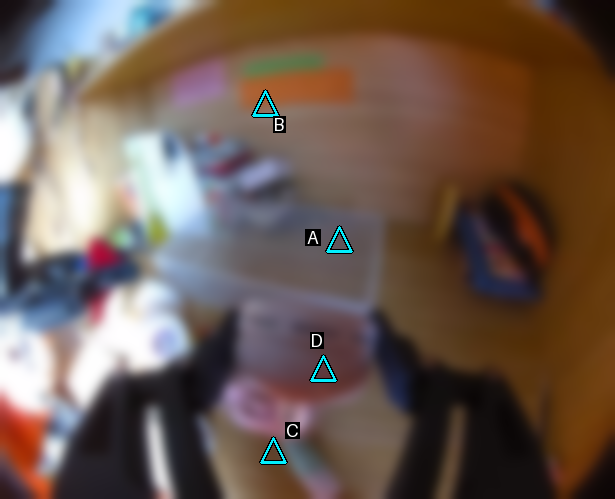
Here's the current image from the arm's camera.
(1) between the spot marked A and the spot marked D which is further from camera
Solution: the spot marked A
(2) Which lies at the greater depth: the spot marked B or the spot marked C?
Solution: the spot marked B
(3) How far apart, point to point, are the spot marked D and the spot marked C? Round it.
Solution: ~15 cm
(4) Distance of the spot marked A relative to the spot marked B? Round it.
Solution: ~28 cm
